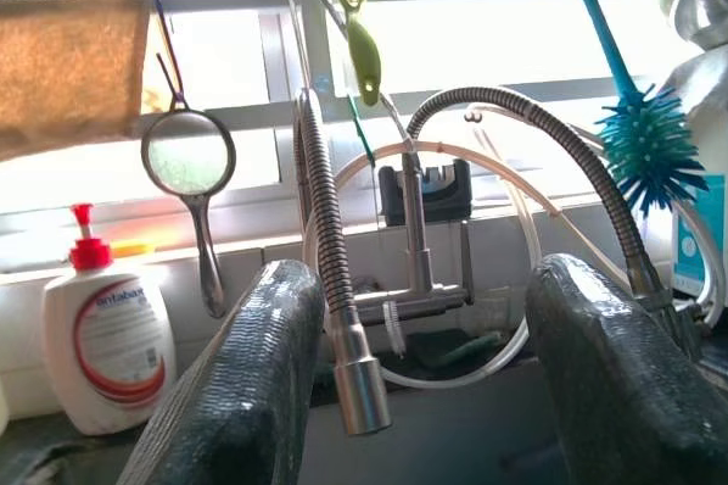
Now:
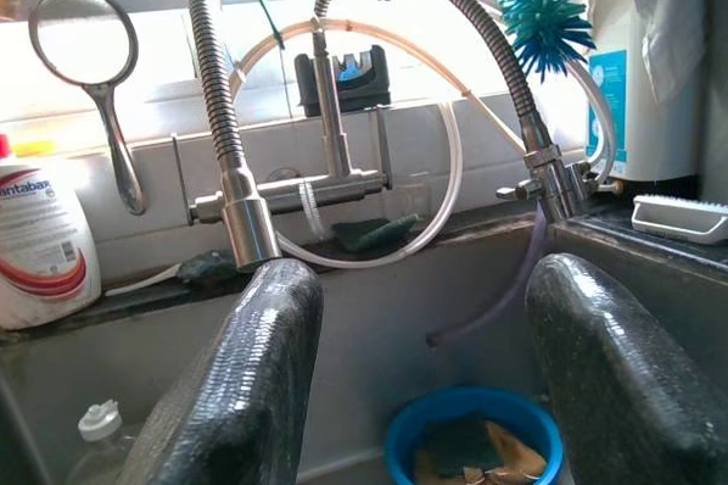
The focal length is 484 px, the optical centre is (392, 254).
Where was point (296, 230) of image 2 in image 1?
[377, 345]
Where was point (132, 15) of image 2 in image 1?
[233, 132]
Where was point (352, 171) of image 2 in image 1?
[434, 286]
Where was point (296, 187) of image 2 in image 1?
[378, 301]
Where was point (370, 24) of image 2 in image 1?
[461, 147]
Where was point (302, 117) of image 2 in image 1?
[382, 226]
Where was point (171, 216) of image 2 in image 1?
hidden
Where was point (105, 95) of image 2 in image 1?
[200, 205]
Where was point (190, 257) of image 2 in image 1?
hidden
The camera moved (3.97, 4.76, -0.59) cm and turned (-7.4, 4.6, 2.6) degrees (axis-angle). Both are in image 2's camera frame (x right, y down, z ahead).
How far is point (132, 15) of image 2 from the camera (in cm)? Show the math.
Match in image 1: (233, 132)
Lens distortion: small
Corrected for the turn = (233, 132) rotated by (7.4, -4.6, -2.6) degrees = (173, 67)
Shift in y = 67 − 15 = 52 px
Pixels from centre = 67 − 254 = -187 px
Depth = (focal length × move down − pixels from centre × move ahead) ÷ shift = (484 × 4.76 − (-187) × (-0.59)) ÷ 52 = (2303.84 − 110.33) ÷ 52 = 2193.51 ÷ 52 = 42.2 cm
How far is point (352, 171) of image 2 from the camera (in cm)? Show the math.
Match in image 1: (434, 286)
Lens distortion: small
Corrected for the turn = (434, 286) rotated by (7.4, -4.6, -2.6) degrees = (395, 222)
Shift in y = 222 − 171 = 51 px
Pixels from centre = 222 − 254 = -32 px
Depth = (focal length × move down − pixels from centre × move ahead) ÷ shift = (484 × 4.76 − (-32) × (-0.59)) ÷ 51 = (2303.84 − 18.88) ÷ 51 = 2284.96 ÷ 51 = 44.8 cm
